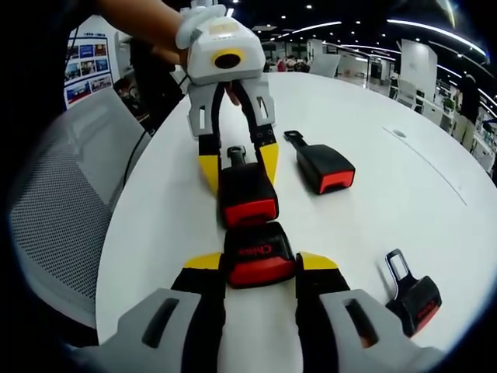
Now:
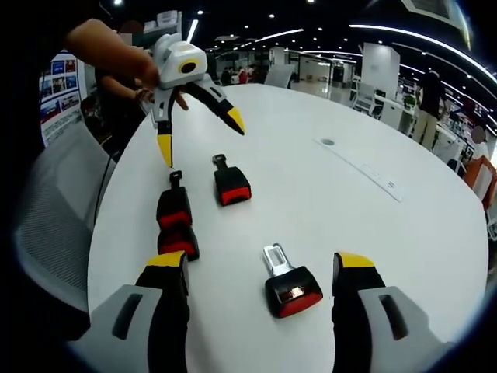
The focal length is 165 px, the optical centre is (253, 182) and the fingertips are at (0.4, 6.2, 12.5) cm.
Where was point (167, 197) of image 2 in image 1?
[233, 178]
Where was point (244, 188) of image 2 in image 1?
[348, 172]
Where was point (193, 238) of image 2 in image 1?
[285, 237]
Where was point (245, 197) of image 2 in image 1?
[344, 185]
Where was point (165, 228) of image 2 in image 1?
[237, 220]
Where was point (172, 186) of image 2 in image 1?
[232, 164]
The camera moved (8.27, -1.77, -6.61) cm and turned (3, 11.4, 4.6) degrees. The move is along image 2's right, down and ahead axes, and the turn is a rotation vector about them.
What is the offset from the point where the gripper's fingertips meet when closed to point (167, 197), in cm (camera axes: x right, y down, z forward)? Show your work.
In image 1: (233, 178)
Lens distortion: too large to triangulate
Estimated depth ≈ 22.5 cm
Right of the camera ≈ -13.1 cm
Down from the camera ≈ 2.3 cm
Offset = (right, down, depth) - fingertips = (-13.1, 2.3, 22.5) - (0.4, 6.2, 12.5) = (-13.5, -3.9, 10.0) cm
Between the fingers? no
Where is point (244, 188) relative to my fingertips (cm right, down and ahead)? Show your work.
In image 1: (348, 172)
Lens distortion: too large to triangulate
Estimated depth ≈ 24.6 cm
Right of the camera = (x - centre x) × depth / focal length = (244 - 253) × 24.6 / 165 = -1.3 cm
Down from the camera = (y - centre y) × depth / focal length = (188 - 182) × 24.6 / 165 = 0.9 cm
Offset = (right, down, depth) - fingertips = (-1.3, 0.9, 24.6) - (0.4, 6.2, 12.5) = (-1.7, -5.3, 12.1) cm
Between the fingers? no
